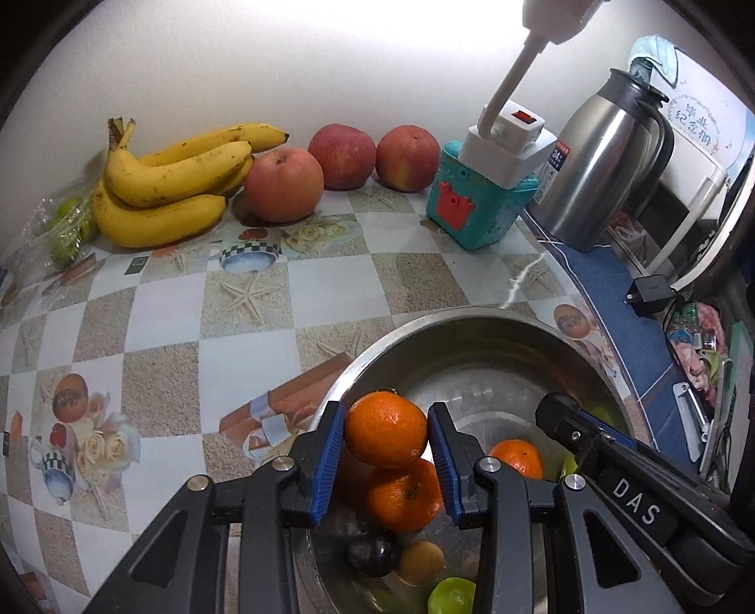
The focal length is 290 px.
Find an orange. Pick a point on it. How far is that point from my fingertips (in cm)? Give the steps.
Where the fingertips would meet: at (381, 408), depth ≈ 13.1 cm
Orange: at (383, 429), depth ≈ 10.5 cm
Forward = object depth − fingertip depth = 10.5 − 13.1 = -2.6 cm
Right of the fingertips ≈ 0.1 cm
Down from the fingertips ≈ 0.2 cm
Distance = √(forward² + right² + down²) = √((-2.6)² + 0.1² + 0.2²) = 2.6 cm
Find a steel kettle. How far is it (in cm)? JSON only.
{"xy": [604, 165], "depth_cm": 23.3}
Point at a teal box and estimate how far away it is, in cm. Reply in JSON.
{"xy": [467, 205], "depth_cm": 23.0}
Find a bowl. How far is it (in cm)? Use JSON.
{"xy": [491, 363], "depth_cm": 19.1}
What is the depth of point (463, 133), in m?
0.341
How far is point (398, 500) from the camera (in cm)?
11.3
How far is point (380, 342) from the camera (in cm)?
15.4
